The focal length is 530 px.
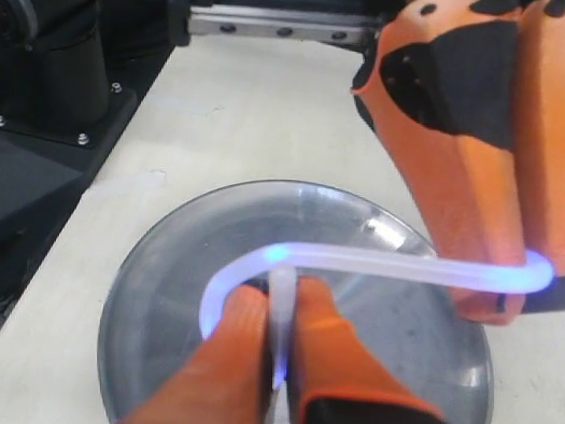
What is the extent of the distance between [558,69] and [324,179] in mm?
376

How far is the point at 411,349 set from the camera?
39.0cm

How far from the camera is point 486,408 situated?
36.7 centimetres

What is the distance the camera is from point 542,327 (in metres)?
0.43

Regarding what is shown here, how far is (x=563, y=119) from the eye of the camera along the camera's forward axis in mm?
126

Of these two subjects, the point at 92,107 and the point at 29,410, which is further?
the point at 92,107

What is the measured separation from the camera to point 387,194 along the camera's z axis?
498 millimetres

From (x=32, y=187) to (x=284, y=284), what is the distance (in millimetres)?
390

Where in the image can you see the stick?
(370,262)

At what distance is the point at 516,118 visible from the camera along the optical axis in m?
0.13

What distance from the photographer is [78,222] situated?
0.43 m

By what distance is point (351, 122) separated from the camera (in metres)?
0.56

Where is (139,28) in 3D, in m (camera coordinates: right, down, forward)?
(-0.258, -0.331, 0.941)

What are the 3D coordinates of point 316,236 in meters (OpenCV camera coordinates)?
(0.029, 0.020, 0.442)

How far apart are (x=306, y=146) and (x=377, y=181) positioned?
0.08m

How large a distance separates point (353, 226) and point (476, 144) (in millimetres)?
323

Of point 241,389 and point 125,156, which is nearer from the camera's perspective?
point 241,389

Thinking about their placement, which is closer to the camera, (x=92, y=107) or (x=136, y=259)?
(x=136, y=259)
